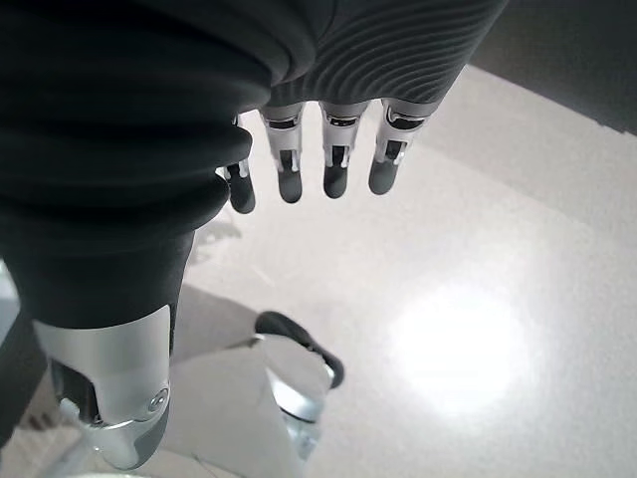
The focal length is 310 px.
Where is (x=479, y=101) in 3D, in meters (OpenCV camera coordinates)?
(0.312, -0.267, 0.583)

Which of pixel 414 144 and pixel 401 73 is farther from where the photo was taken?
pixel 414 144

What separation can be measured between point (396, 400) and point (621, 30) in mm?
810

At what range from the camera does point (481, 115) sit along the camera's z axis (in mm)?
580

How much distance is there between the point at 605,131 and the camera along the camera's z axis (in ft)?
1.799

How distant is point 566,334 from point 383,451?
1.229ft

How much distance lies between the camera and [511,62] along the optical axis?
58.4 centimetres

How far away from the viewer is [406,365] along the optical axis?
548mm

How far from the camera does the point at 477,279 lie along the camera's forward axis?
54.8cm

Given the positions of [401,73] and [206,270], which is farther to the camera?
[206,270]

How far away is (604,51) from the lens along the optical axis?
566 millimetres

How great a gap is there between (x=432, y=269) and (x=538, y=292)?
0.182 m

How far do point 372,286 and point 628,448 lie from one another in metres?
0.496

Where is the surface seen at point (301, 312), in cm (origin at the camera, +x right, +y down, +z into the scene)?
(-2.6, 13.4, 58.0)

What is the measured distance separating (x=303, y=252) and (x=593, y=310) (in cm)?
51.4

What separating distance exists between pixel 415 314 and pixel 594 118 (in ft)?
1.579

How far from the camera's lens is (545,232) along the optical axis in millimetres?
543

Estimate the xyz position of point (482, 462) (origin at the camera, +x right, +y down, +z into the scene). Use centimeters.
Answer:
(28.1, 37.2, 51.7)

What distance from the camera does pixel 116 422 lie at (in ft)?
0.203

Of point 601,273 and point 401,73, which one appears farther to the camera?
point 601,273

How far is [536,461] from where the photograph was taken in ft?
1.674
